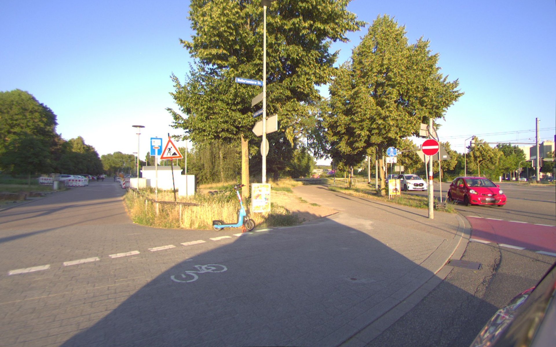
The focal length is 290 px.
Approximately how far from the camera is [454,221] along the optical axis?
31.5 ft

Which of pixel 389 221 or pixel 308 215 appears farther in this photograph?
pixel 308 215

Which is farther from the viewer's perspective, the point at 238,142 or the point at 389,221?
the point at 238,142

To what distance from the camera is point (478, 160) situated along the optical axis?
70.8 metres

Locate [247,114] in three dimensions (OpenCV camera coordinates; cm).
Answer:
(-103, -209, 1114)

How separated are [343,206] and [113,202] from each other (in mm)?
13752

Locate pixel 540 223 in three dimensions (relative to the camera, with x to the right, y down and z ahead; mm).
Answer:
(8147, 1570, 8791)

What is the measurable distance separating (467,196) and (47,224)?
706 inches

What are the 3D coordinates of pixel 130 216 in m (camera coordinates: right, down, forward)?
(-5.51, 1.72, 11.00)

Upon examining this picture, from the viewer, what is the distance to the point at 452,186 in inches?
657

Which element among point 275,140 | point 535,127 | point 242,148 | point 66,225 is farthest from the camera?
point 535,127

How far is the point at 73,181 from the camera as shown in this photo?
134ft

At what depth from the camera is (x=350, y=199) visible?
1697 cm

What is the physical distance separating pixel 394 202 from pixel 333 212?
5.50 m

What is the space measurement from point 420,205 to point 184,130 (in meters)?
11.3

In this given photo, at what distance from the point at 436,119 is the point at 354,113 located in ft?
23.6

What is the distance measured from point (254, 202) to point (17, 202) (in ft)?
52.4

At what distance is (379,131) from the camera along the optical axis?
18597mm

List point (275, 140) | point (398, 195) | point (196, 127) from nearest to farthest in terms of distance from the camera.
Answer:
point (196, 127)
point (398, 195)
point (275, 140)

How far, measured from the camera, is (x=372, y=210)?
38.5 feet

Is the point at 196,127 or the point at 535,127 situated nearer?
the point at 196,127

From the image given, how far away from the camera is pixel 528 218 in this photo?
9768 mm

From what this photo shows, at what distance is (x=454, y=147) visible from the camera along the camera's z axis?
65.6m
